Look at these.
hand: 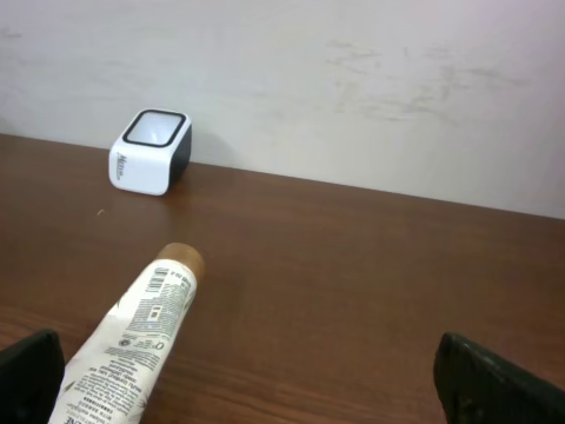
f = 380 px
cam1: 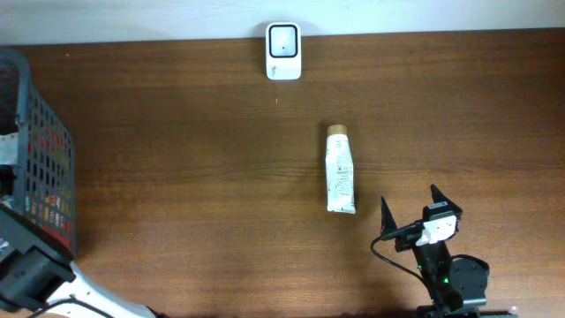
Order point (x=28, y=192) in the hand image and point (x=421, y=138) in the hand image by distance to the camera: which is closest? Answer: Point (x=28, y=192) in the hand image.
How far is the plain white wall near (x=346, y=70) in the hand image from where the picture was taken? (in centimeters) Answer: That's 55.3 cm.
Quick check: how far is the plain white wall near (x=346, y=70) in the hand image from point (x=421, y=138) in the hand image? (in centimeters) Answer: I get 14.9 cm.
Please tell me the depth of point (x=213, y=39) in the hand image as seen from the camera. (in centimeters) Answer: The depth is 55.2 cm.
